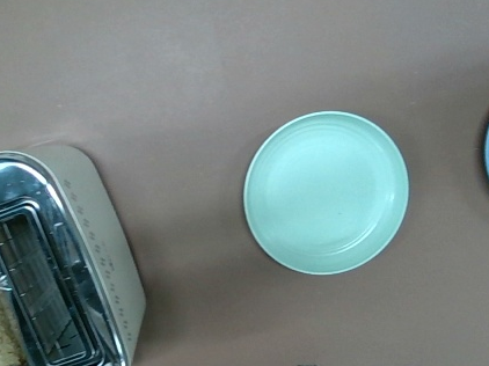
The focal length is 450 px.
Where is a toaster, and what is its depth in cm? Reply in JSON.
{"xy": [31, 211], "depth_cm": 37.4}
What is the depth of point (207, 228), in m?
0.567
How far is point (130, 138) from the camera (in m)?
0.545
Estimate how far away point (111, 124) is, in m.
0.542
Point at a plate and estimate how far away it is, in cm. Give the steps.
Pixel: (327, 180)
Opposite edges: (243, 192), (407, 192)
Size in pixels = 407 − 243 = 164 px
Real size ≈ 19.9 cm
Distance = focal length × real size / size in pixels = 450 × 19.9 / 164 = 54.6 cm
